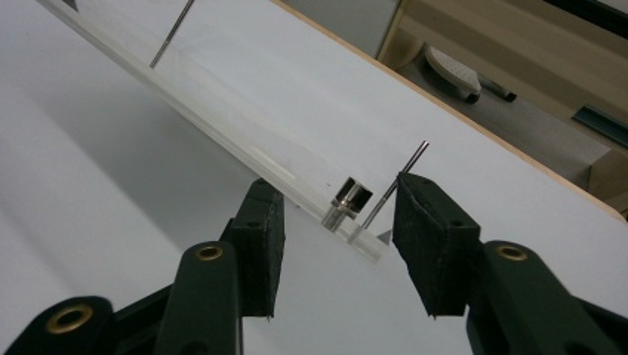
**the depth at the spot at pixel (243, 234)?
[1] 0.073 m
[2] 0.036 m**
[1] 0.073 m

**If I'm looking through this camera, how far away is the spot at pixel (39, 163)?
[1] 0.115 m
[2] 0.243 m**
[2] 0.243 m

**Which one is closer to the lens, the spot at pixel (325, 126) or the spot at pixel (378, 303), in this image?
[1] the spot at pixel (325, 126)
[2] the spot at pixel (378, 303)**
[2] the spot at pixel (378, 303)

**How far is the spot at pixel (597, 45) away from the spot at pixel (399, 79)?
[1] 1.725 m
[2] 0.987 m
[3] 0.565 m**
[2] 0.987 m

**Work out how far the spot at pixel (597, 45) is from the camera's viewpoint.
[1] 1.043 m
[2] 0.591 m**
[1] 1.043 m

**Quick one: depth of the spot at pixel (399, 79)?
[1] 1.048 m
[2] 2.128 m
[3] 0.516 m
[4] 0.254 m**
[3] 0.516 m

